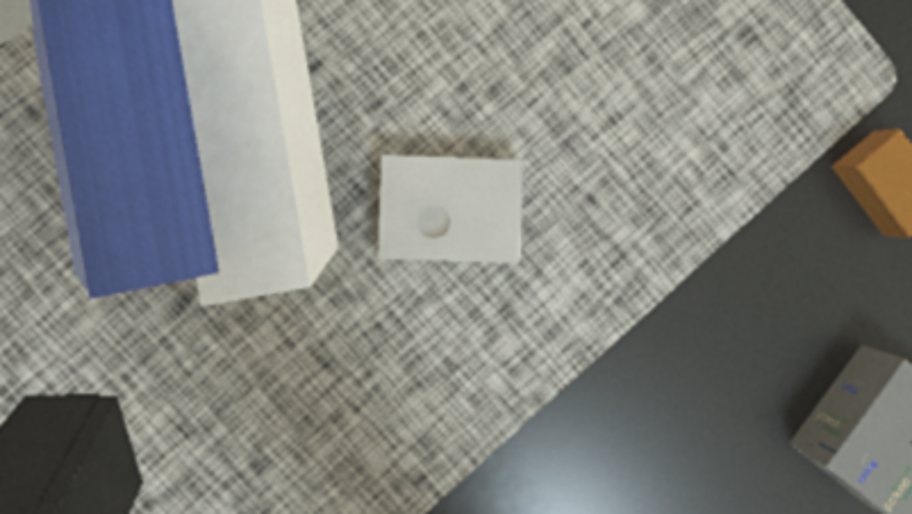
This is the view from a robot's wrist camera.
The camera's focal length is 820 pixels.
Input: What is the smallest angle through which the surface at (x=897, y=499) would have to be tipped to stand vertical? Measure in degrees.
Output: 89°
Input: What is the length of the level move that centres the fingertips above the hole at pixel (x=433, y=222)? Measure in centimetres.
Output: 1.2 cm
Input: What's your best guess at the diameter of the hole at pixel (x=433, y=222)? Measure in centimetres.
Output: 1.7 cm
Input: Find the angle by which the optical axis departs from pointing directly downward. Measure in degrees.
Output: 7°
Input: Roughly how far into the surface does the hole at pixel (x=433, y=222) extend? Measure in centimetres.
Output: 0.5 cm
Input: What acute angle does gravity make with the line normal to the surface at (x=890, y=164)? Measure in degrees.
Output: 0°
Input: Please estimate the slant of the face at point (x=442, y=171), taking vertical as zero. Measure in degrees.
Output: 90°
